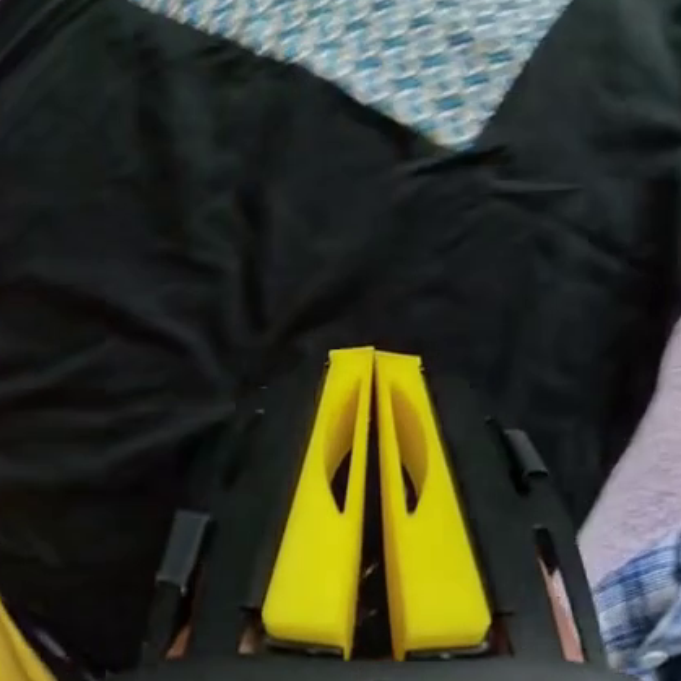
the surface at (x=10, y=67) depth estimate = 9.9 in
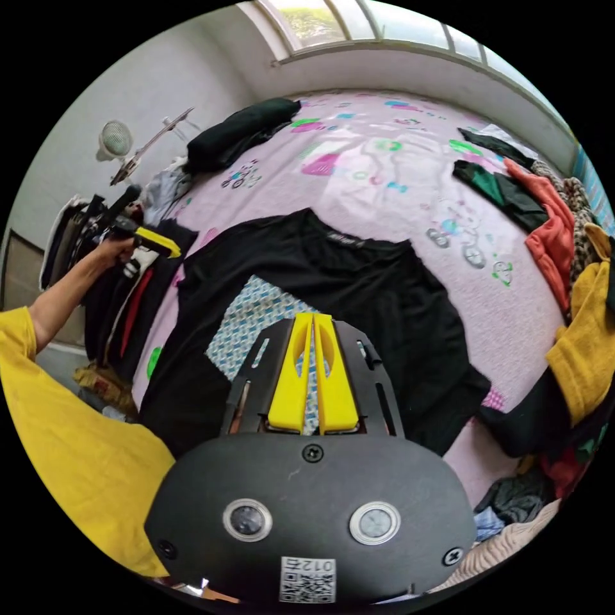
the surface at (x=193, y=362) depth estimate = 13.1 in
